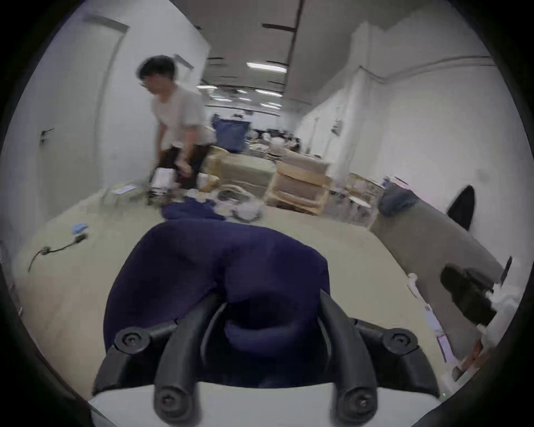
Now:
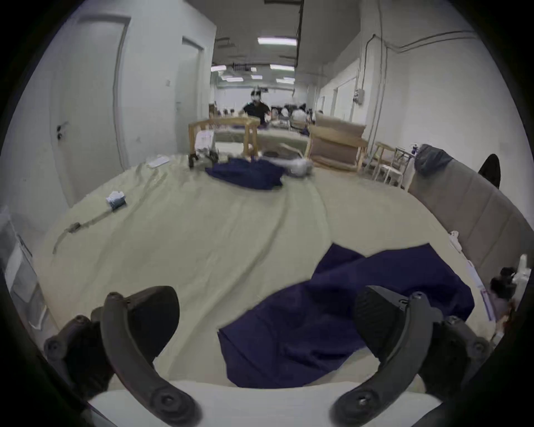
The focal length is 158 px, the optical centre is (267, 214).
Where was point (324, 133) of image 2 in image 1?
[288, 170]
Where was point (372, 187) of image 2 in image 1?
[327, 230]
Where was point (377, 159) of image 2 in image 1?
[348, 189]
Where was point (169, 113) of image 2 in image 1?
[149, 130]
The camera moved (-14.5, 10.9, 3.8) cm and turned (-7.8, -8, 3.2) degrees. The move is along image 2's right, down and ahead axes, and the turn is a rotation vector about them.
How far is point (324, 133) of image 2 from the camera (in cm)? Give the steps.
In image 1: (288, 170)
Lens distortion: too large to triangulate
Depth by eye ≈ 110.7 cm
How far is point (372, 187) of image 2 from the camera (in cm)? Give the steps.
In image 1: (327, 230)
Lens distortion: too large to triangulate
Depth by eye ≈ 79.1 cm
